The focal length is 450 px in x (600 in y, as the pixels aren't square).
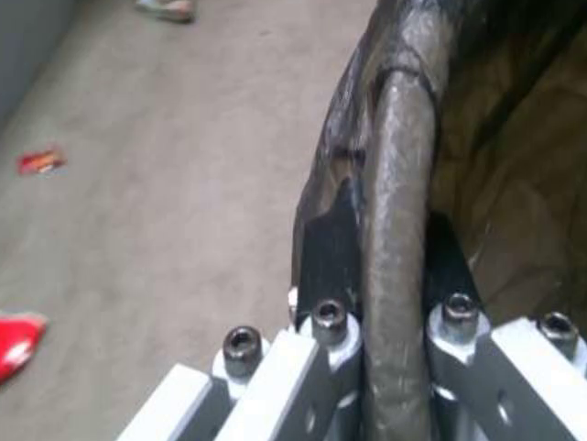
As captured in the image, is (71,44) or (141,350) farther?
(71,44)

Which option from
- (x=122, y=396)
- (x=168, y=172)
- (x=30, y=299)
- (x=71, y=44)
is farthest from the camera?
(x=71, y=44)

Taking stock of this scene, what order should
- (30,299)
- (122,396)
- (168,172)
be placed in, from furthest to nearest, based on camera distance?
(168,172), (30,299), (122,396)

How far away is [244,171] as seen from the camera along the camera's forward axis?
2.493 feet

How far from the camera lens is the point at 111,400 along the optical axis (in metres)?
0.539

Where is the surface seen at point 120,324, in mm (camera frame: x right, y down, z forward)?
(-221, 99, 600)

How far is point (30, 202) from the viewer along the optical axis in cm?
79.2

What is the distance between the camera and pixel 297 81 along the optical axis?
92.8 cm

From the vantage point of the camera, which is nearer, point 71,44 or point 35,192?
point 35,192

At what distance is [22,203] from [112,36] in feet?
1.448

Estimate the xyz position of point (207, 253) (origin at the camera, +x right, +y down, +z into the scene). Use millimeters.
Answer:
(-122, 35, 657)

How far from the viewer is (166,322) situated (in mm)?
592

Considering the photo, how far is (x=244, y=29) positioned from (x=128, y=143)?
1.240 feet

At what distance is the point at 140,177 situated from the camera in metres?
0.788

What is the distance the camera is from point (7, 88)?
953mm

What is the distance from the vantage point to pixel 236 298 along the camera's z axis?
60.8cm

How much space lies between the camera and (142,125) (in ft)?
2.898

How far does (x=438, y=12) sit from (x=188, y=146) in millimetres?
749

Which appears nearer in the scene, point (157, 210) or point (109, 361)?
point (109, 361)

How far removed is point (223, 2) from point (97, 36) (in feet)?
1.028

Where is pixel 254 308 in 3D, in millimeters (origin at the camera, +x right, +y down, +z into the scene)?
(-51, 85, 597)

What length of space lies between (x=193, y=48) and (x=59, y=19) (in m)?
0.361

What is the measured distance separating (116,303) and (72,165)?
315 millimetres
